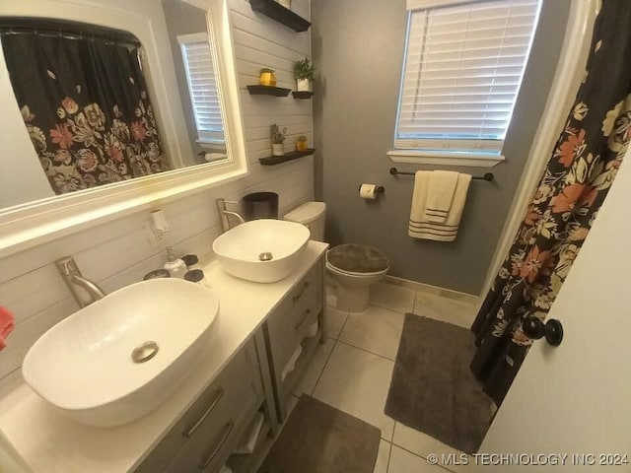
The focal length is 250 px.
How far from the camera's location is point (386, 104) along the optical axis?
5.65 ft

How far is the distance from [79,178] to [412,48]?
1824mm

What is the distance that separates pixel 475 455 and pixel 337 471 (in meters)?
0.58

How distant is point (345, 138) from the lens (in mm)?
1922

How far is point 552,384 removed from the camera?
610 millimetres

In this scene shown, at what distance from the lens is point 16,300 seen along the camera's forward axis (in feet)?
2.23

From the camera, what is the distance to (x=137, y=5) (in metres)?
0.90

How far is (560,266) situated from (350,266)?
1078 millimetres

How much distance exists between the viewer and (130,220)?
3.01 feet

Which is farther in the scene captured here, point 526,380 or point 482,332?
point 482,332

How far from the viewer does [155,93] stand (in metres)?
1.01

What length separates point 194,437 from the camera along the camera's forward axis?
2.31 feet

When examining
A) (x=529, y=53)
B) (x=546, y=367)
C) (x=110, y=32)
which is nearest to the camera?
(x=546, y=367)

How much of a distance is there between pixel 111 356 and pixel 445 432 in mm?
1451

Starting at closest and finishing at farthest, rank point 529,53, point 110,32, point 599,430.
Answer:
point 599,430 < point 110,32 < point 529,53

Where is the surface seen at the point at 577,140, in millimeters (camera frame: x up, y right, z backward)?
(356, 971, -934)

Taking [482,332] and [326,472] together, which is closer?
[326,472]

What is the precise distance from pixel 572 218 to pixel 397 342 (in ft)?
3.83

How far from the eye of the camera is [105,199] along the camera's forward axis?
874 millimetres

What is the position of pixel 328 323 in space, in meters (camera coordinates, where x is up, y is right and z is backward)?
(-0.65, 0.10, -1.88)

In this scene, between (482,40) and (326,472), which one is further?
(482,40)

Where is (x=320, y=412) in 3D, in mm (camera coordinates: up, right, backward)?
(-921, 28, -1318)

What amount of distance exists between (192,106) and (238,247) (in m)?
0.69
